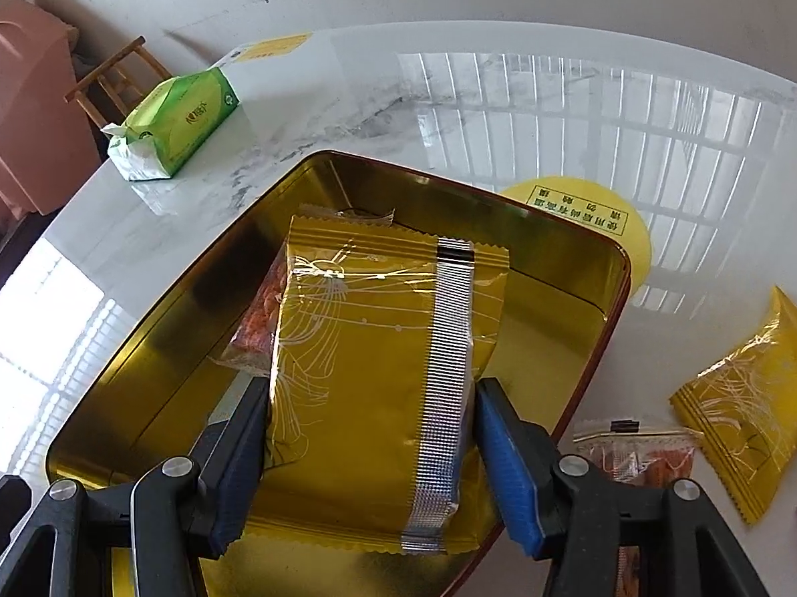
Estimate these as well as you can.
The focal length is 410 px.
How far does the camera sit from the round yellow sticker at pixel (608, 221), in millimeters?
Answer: 199
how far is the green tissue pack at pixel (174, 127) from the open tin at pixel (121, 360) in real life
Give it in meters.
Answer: 0.278
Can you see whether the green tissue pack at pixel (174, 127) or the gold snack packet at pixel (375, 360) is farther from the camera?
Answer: green tissue pack
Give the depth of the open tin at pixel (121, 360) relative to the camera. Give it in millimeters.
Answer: 174
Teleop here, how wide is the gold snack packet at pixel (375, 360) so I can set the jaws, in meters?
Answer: 0.052
